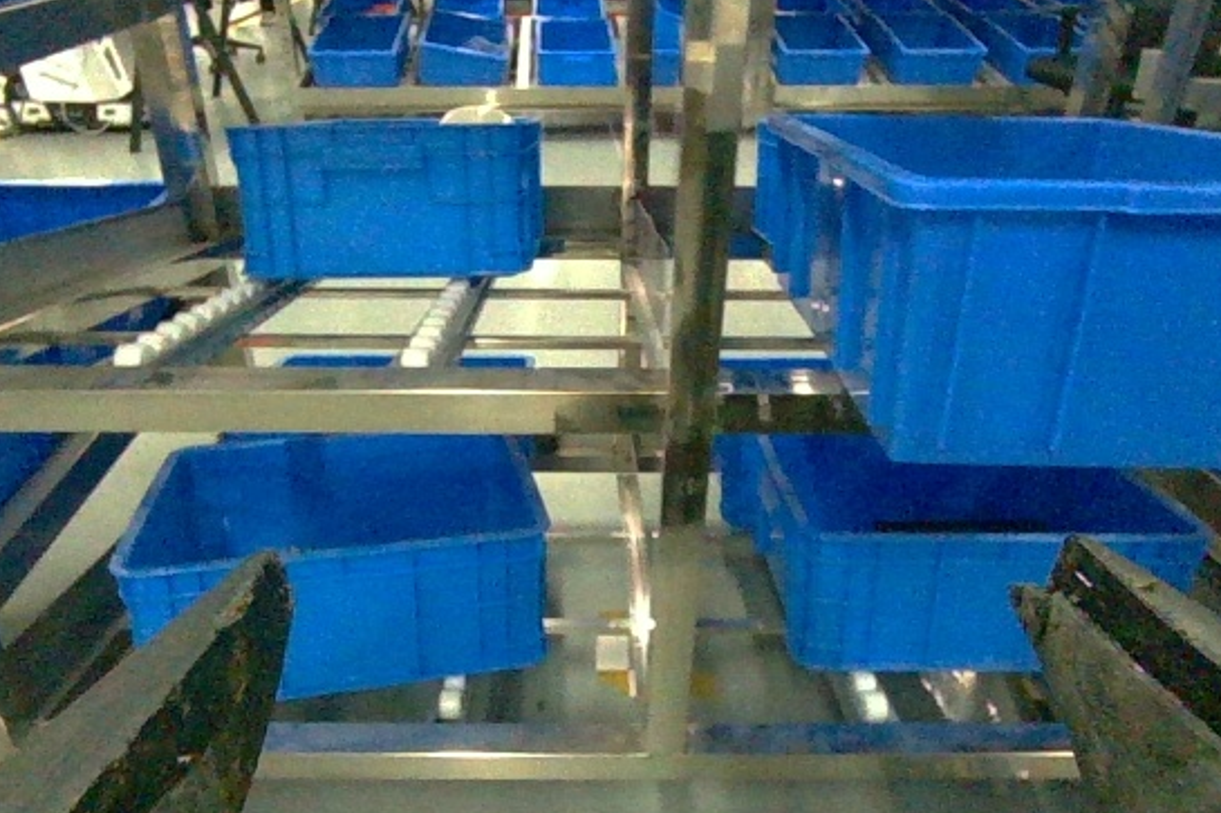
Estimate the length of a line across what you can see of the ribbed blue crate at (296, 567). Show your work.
True size ≈ 40.7 cm
Edges: (115, 571), (543, 562)
Apparent size = √((543 - 115)² + (571 - 562)²) = 428 px
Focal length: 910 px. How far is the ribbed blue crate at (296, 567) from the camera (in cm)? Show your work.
Distance from the camera = focal length · true size / apparent size = 910 · 40.7 / 428 = 86.5 cm
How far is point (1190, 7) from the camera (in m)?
1.19
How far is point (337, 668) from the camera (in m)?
0.91
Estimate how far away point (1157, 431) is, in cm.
53.1
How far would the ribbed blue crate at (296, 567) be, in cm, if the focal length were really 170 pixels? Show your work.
Distance from the camera = focal length · true size / apparent size = 170 · 40.7 / 428 = 16.2 cm
